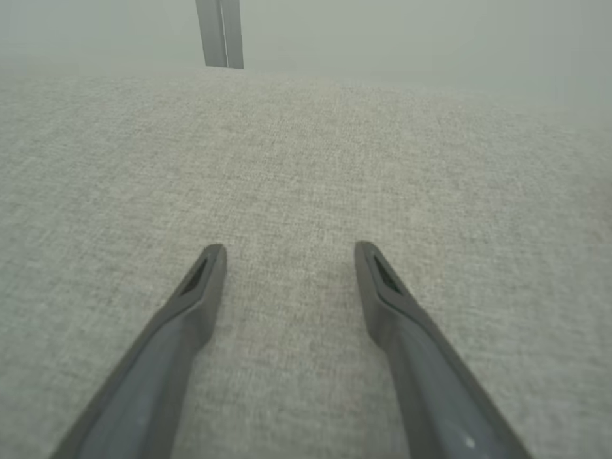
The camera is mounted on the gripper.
Find out if point (587,320) is farther than 6 cm from the camera

Yep

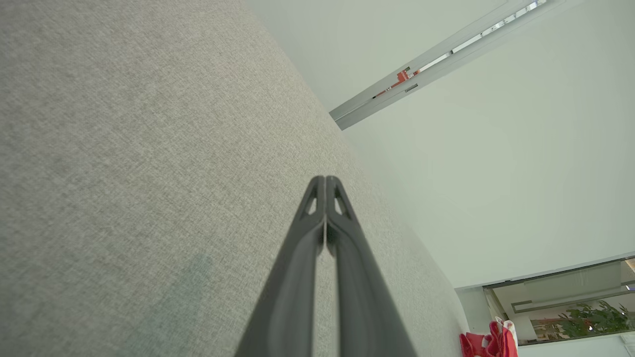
Find out if point (553,132) is farther than 110 cm from the camera

Nope

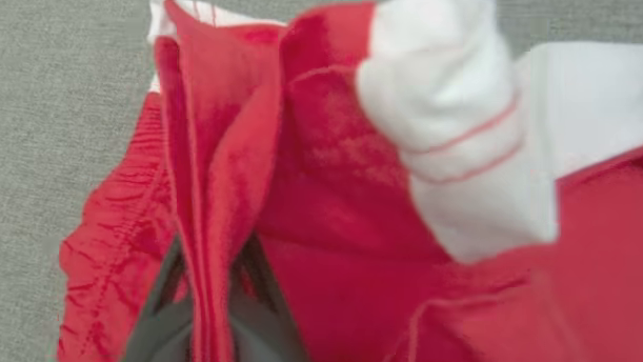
Find out if point (125,60) is farther than 50 cm from the camera

Nope

